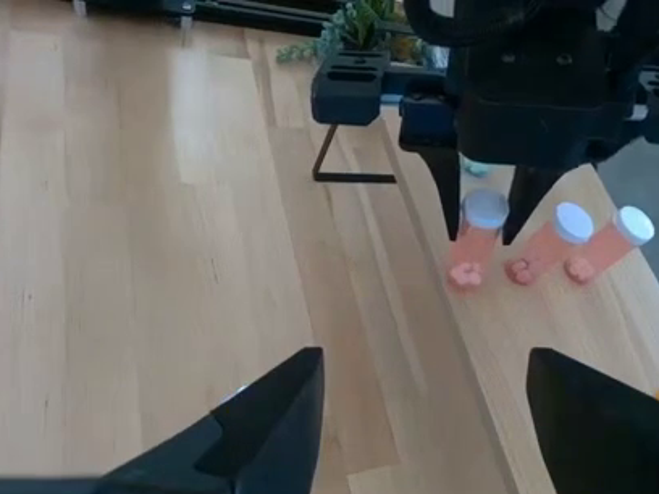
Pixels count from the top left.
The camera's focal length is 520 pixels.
fingers to the orange bottle located at (485, 204) forward along the tool axis	20 centimetres
gripper lateral delta to the white cap located at (635, 226)	16 centimetres to the right
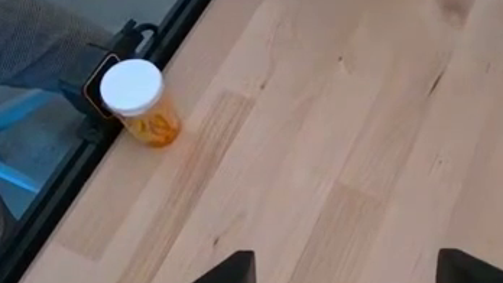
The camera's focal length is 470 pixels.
fingers to the bottle forward along the tool axis	25 centimetres
gripper lateral delta to the bottle	14 centimetres to the left
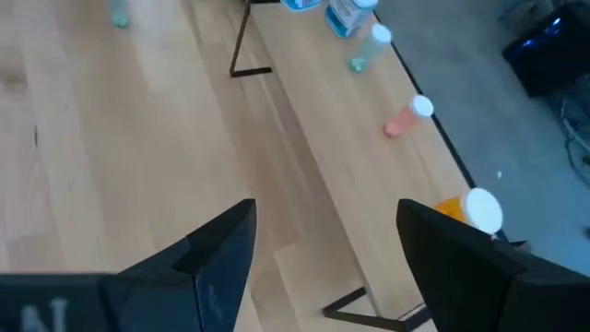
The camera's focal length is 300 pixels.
fingers to the white cap located at (480, 206) forward along the tool axis	16 centimetres
gripper lateral delta to the white cap located at (480, 206)	17 centimetres to the right
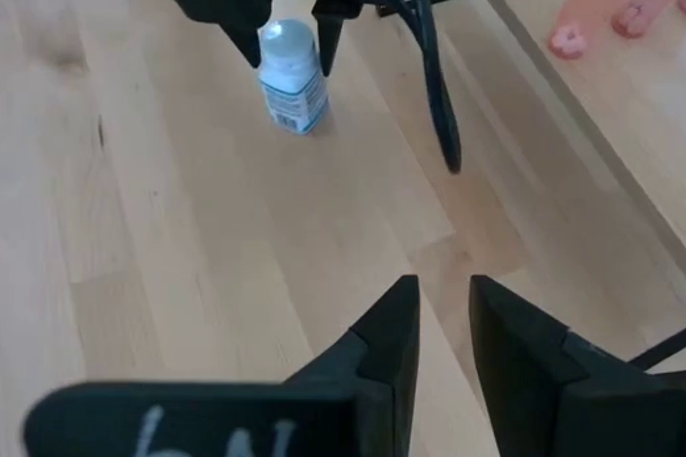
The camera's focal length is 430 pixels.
fingers to the white cap forward along the tool axis	24 centimetres
gripper lateral delta to the bottle located at (291, 79)	9 centimetres to the left
